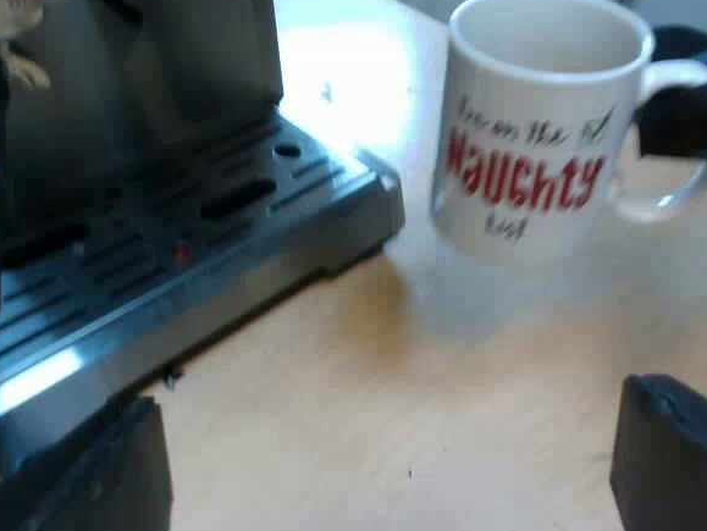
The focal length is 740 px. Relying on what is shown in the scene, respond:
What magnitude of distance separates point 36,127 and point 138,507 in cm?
36.4

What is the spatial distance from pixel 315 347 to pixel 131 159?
0.169 metres

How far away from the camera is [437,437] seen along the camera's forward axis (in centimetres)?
41.5

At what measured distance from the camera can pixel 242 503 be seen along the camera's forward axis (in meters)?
0.376

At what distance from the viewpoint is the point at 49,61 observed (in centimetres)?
40.6

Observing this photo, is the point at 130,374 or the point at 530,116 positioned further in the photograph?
the point at 130,374

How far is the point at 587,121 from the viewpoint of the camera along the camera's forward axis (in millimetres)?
278

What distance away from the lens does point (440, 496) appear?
38.8cm

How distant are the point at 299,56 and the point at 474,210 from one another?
0.435 meters

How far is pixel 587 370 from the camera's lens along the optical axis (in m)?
0.459

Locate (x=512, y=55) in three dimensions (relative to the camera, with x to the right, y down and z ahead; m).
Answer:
(0.072, -0.095, 0.337)

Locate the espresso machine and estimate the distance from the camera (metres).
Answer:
(150,49), 0.450 metres

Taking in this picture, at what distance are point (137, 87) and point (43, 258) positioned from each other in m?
0.120

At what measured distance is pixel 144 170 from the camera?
1.556 ft

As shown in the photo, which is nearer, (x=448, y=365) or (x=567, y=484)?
(x=567, y=484)

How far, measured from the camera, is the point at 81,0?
1.313 ft

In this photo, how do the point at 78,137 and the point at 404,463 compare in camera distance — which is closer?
the point at 404,463

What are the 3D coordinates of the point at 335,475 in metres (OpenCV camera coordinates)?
(-0.010, 0.111, 0.392)

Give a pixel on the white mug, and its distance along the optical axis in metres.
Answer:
(535, 134), 0.284 metres
